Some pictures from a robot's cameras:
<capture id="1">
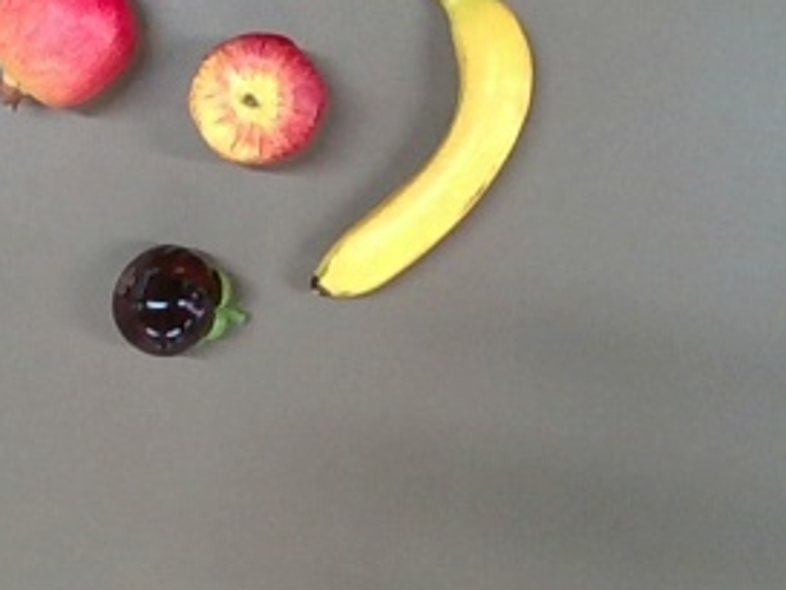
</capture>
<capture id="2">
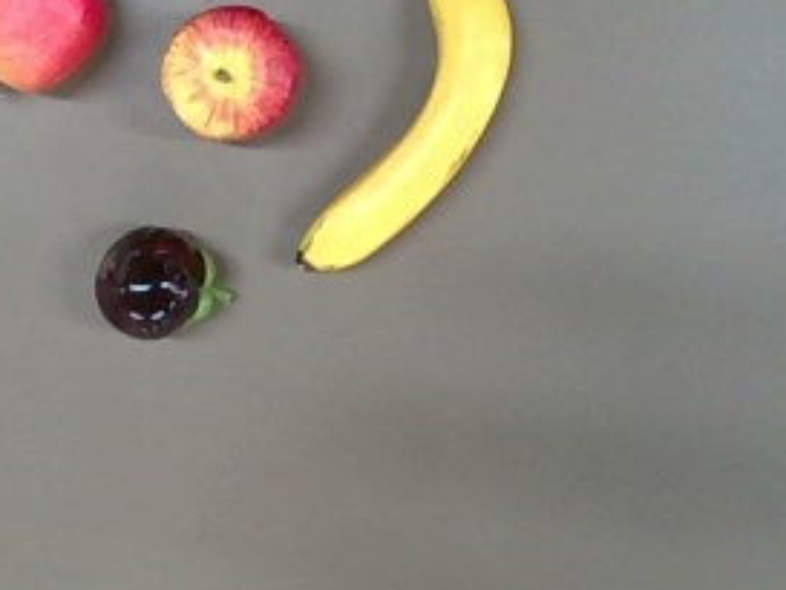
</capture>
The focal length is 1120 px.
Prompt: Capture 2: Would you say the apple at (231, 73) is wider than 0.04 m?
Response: Yes.

